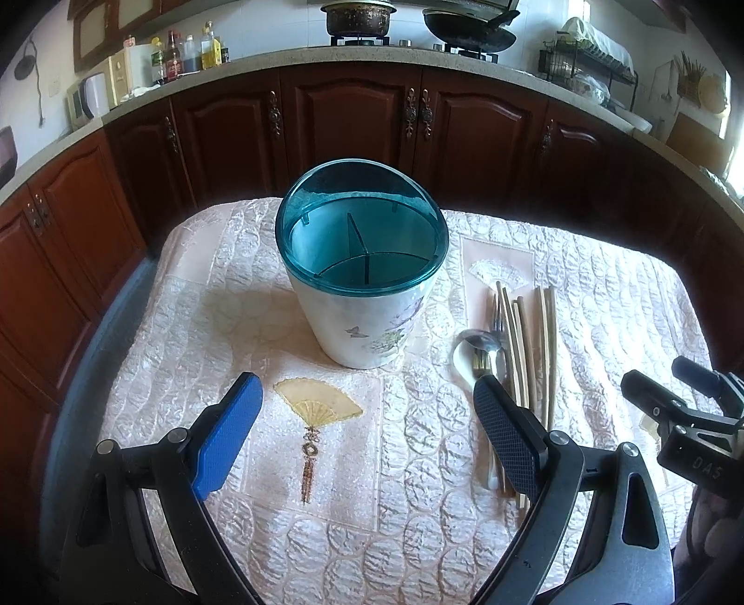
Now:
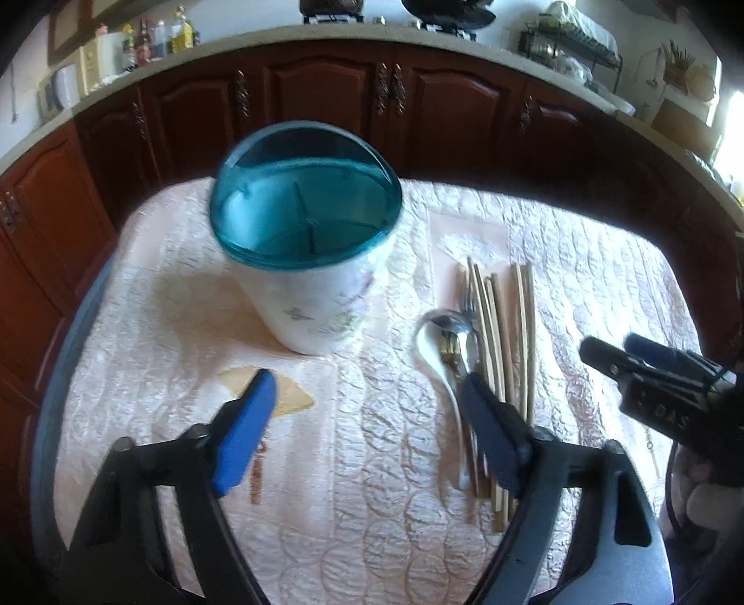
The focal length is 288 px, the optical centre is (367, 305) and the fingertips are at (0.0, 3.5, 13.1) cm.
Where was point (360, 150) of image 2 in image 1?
[408, 186]
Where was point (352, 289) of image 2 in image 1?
[405, 313]
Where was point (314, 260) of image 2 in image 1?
[379, 288]
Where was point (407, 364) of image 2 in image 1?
[444, 378]
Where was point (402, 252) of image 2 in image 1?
[439, 277]
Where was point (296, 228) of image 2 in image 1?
[352, 256]
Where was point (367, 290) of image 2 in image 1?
[416, 313]
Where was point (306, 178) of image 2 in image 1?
[358, 209]
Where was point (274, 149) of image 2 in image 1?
[330, 181]
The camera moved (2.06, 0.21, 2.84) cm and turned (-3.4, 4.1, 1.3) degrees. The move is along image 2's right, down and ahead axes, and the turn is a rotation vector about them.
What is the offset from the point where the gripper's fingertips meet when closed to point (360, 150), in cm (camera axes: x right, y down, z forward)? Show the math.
In image 1: (408, 186)
Lens distortion: too large to triangulate
Depth: about 18.4 cm
Right of the camera: about -0.5 cm
Down from the camera: about -11.1 cm
Offset = (right, down, depth) - fingertips = (-0.5, -11.1, 18.4) - (0.0, 3.5, 13.1) = (-0.5, -14.6, 5.3) cm
If I closed now, would that point be between the fingertips? no
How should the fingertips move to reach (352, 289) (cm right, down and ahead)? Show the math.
In image 1: (405, 313)
Lens distortion: small
With the camera's turn undone = (405, 313) rotated by (3.4, -4.1, -1.3) degrees = (384, 295)
Parallax in x = 384 - 352 = 32 px
Pixels from centre = 384 - 367 = 17 px
Depth = (focal length * move right - pixels from centre * move ahead) / parallax = (288 * 2.06 - 17 * 2.84) / 32 = (593.28 - 48.28) / 32 = 545 / 32 = 17.0 cm
Right of the camera = (x - centre x) * depth / focal length = (352 - 367) * 17.0 / 288 = -0.9 cm
Down from the camera = (y - centre y) * depth / focal length = (289 - 305) * 17.0 / 288 = -0.9 cm
Offset = (right, down, depth) - fingertips = (-0.9, -0.9, 17.0) - (0.0, 3.5, 13.1) = (-0.9, -4.4, 3.9) cm
If I closed now, would that point be between the fingertips? no
